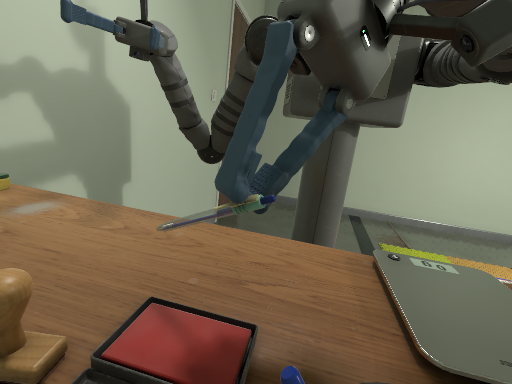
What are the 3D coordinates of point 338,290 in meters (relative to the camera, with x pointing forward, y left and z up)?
(0.320, -0.105, -0.125)

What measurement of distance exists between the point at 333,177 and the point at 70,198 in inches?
25.81

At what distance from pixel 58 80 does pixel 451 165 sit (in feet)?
12.11

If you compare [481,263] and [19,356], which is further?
[481,263]

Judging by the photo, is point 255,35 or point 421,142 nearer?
point 255,35

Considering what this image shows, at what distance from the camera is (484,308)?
0.948 feet

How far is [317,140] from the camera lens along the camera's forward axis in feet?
0.72

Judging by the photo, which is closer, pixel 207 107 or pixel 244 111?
pixel 244 111

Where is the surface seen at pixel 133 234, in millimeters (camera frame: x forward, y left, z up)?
(402, 195, -68)

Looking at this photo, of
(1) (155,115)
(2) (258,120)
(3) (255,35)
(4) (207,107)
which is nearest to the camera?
(2) (258,120)

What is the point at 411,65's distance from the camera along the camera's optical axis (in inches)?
25.58

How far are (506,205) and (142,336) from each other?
4115 millimetres

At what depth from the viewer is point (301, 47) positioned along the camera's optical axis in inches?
6.61

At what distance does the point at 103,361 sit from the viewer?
0.18 m

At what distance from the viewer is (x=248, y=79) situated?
2.301ft

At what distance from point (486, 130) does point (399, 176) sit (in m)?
1.00

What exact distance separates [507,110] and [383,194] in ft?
5.03

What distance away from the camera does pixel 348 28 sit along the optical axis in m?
0.17

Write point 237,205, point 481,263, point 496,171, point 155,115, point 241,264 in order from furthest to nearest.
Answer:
1. point 496,171
2. point 481,263
3. point 155,115
4. point 241,264
5. point 237,205

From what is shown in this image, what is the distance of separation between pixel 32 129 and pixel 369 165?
323.6 cm

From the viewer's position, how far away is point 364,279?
0.35m

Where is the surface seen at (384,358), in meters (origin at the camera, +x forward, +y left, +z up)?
(0.228, -0.116, -0.150)

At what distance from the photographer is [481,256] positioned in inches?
100.05
